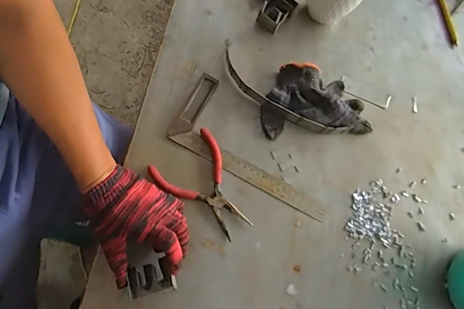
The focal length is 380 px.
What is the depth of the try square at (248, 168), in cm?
55.7
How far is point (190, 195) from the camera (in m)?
0.525
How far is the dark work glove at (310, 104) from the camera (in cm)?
56.6
